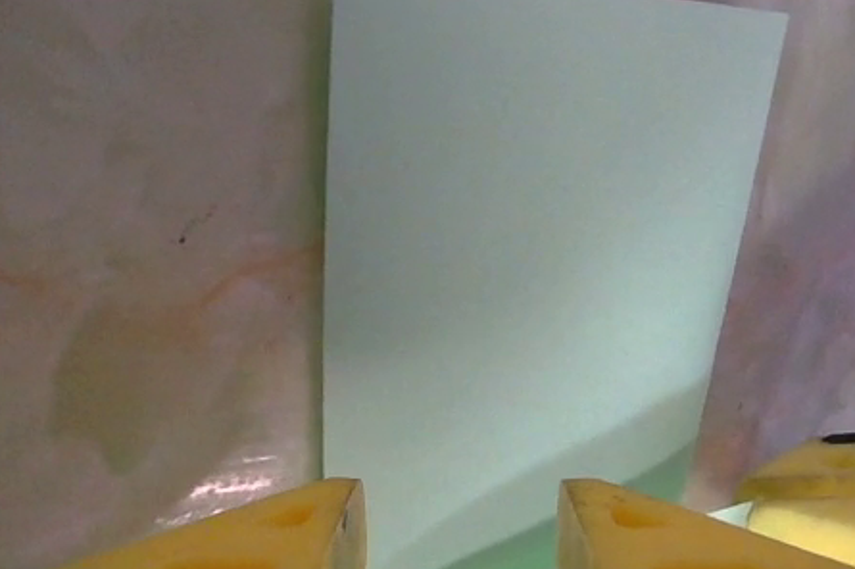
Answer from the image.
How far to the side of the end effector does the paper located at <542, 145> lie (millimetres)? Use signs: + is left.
-13

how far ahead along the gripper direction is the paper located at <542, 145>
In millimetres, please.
50

